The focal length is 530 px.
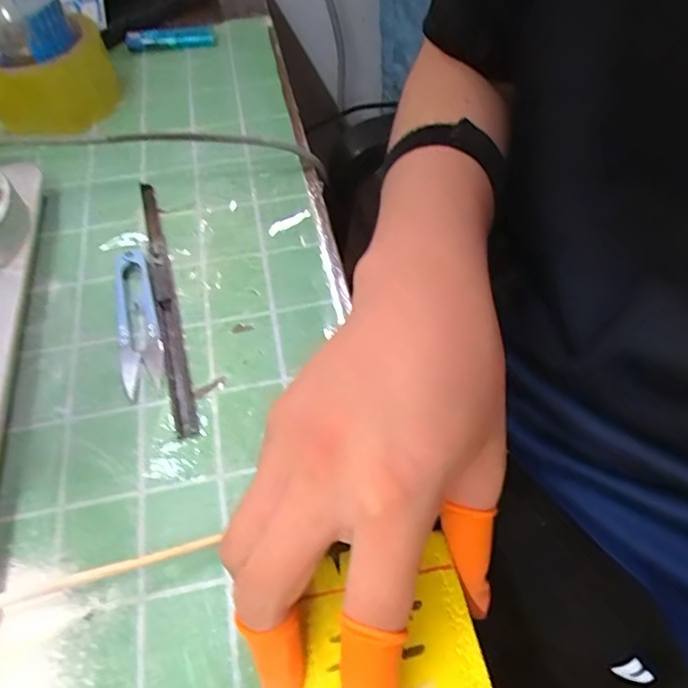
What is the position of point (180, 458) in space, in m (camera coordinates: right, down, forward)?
(-0.082, 0.057, 0.268)

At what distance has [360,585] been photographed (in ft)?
0.56

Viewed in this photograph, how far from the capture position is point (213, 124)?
423 millimetres

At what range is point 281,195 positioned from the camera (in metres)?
0.37

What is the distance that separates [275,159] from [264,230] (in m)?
0.07

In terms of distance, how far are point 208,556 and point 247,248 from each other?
0.624 ft

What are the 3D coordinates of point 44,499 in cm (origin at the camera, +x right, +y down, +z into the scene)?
(-14.5, 7.5, 25.9)

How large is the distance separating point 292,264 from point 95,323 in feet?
0.40

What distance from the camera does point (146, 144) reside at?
0.38 m

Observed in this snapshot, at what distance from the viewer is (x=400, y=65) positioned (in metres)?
0.61

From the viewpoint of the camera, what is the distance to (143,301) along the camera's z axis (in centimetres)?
32.2

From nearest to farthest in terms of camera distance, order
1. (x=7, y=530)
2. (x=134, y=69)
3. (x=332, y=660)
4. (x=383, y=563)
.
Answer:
1. (x=383, y=563)
2. (x=332, y=660)
3. (x=7, y=530)
4. (x=134, y=69)

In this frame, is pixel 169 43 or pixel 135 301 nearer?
pixel 135 301

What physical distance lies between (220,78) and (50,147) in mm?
155

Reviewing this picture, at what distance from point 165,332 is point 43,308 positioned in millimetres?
80

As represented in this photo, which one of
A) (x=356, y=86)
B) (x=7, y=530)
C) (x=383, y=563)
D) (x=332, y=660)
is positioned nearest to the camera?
(x=383, y=563)

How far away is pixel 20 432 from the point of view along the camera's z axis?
0.914 feet

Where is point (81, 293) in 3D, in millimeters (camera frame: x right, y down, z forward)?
(-161, -31, 327)

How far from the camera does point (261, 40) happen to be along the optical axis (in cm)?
48.6

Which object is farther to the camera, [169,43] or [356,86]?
[356,86]

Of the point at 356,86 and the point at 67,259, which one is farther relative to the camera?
the point at 356,86

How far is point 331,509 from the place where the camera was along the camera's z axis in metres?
0.18

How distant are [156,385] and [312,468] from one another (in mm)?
141
